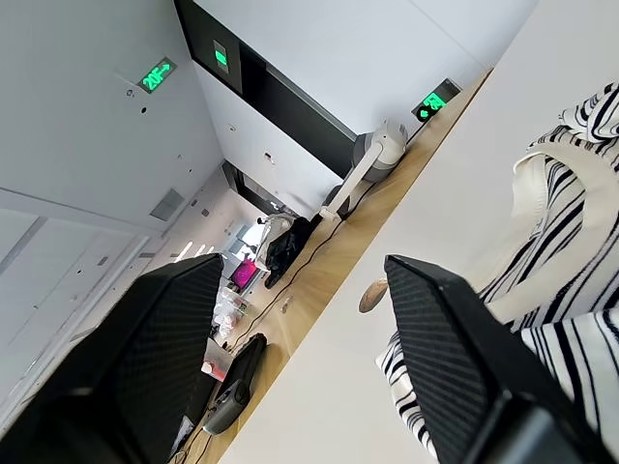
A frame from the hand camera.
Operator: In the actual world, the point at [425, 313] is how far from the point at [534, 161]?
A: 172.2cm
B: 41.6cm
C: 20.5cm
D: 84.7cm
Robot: C
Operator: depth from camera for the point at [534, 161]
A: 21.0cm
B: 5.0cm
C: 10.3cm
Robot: A
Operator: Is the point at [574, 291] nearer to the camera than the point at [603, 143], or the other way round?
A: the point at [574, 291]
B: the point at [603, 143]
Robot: A
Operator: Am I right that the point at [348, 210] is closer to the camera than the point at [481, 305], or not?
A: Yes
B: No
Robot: B
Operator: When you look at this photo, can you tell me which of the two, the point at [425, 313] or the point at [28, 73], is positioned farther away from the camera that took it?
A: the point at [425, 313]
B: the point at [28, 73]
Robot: B
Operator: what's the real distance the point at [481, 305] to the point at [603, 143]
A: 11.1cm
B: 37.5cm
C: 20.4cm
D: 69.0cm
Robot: C
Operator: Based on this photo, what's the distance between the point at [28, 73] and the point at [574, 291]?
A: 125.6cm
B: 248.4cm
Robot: B
